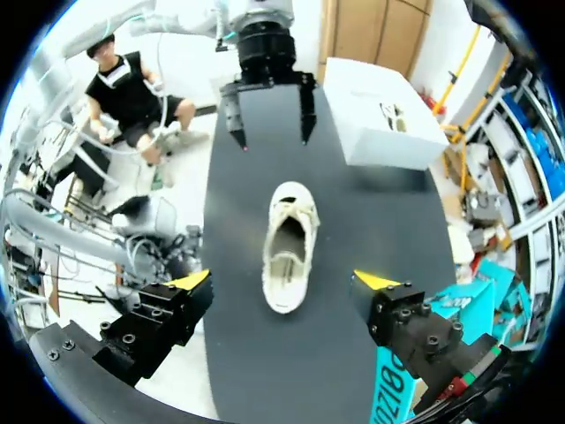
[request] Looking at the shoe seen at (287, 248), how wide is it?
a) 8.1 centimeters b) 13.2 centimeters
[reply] a) 8.1 centimeters
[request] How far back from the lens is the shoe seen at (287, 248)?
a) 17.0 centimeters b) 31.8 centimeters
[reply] b) 31.8 centimeters
